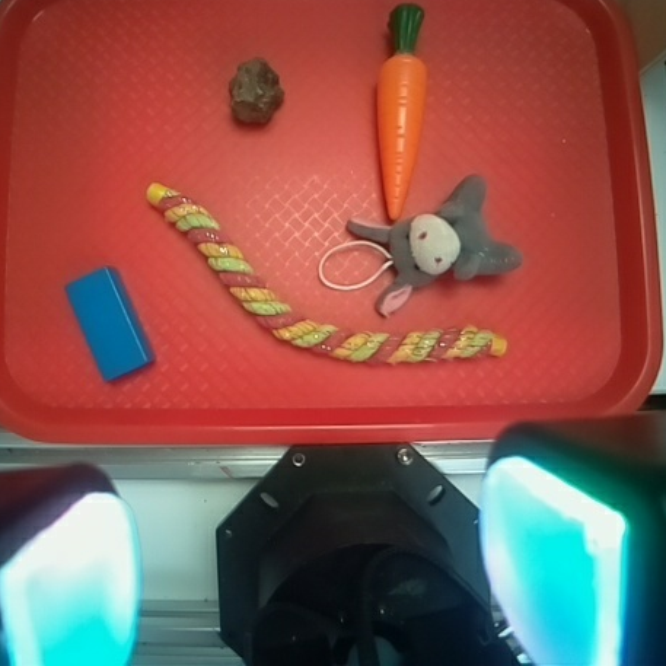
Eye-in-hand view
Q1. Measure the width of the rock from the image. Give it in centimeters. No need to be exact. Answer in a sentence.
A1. In reality, the rock is 3 cm wide.

